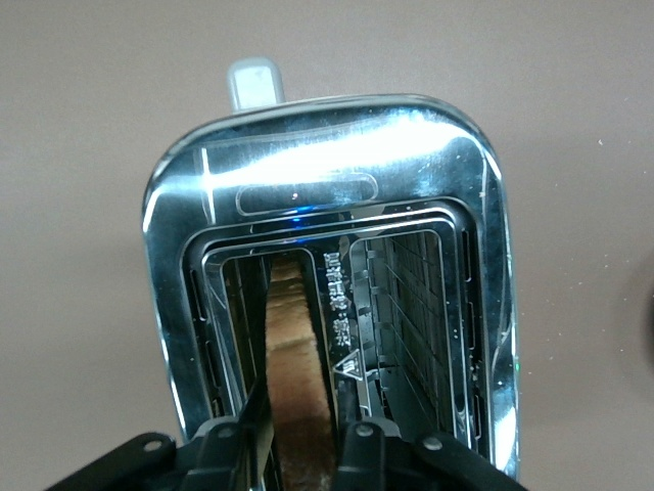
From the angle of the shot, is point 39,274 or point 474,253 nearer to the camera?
point 474,253

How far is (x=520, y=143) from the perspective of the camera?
337 mm

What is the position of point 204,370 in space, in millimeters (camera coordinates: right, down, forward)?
(-52, 50, 163)

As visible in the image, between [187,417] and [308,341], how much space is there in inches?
2.64

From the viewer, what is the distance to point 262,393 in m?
0.14

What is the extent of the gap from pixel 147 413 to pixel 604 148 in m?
0.47

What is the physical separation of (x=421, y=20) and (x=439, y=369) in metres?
0.27

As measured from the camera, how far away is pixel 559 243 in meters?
0.36

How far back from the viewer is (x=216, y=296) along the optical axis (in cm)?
16.0

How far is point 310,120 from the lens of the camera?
0.493 feet

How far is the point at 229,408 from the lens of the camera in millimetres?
167

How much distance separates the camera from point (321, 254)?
158 mm

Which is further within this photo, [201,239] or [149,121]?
[149,121]

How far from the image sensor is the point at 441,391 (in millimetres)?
186

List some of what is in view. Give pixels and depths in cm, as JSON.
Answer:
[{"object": "brown toast slice", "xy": [298, 378], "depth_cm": 13.5}]

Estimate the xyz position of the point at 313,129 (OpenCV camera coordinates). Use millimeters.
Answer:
(-7, -46, 150)

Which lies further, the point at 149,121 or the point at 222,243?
the point at 149,121

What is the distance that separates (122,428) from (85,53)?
32.5 cm
